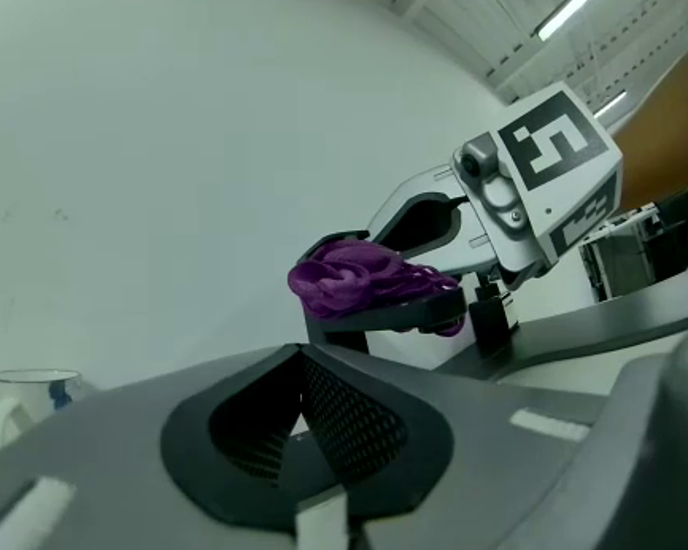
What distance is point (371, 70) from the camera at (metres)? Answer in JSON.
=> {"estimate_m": 0.562}
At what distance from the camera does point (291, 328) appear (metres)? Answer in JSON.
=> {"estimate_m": 0.264}
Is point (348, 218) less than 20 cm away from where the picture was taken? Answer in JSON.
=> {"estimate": false}
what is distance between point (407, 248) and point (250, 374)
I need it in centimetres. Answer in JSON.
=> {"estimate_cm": 16.6}
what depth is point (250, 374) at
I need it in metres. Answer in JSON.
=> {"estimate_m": 0.087}
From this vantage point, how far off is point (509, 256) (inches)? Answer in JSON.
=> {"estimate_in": 5.8}
